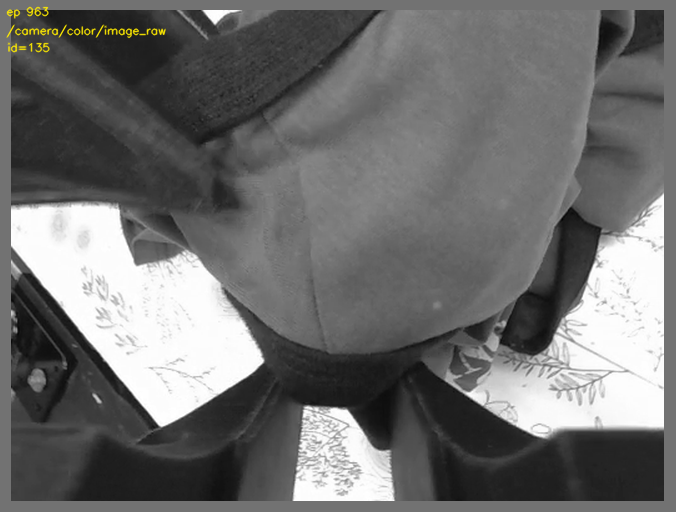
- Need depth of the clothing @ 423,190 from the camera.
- 9.3 cm
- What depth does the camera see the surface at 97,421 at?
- 38.4 cm
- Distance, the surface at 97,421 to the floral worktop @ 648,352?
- 38.1 cm
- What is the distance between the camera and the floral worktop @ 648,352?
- 20.3 cm
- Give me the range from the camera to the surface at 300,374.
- 10.1 cm
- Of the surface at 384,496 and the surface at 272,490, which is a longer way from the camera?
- the surface at 384,496
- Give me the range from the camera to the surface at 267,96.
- 9.6 cm
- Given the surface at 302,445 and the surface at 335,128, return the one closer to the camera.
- the surface at 335,128
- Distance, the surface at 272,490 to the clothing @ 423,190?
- 6.0 cm
